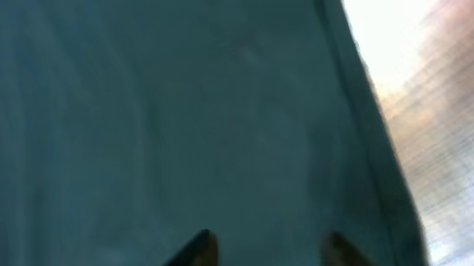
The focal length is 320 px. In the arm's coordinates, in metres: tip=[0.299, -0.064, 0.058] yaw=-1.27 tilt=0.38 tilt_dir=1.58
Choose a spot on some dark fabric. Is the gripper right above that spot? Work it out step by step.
Dark fabric: pixel (170, 117)
Going straight down, the gripper lands at: (314, 167)
Error right in the image ≈ -0.079 m
Error up in the image ≈ 0.017 m
Image right, in the arm's axes = (cos(yaw), sin(yaw)) = (cos(-1.27), sin(-1.27)) = (0.296, -0.955)
Image up, in the arm's axes = (-sin(yaw), cos(yaw)) = (0.955, 0.296)
Move = error right × image right + error up × image up = -0.079 × (0.296, -0.955) + 0.017 × (0.955, 0.296) = (-0.007, 0.080) m
Goal = tip + move = (0.299, -0.064) + (-0.007, 0.080) = (0.292, 0.016) m
Length of the move = √((-0.007)² + 0.080²) = 0.080 m
Lined up (within 0.02 m)? 0.080 ≥ 0.02, so no
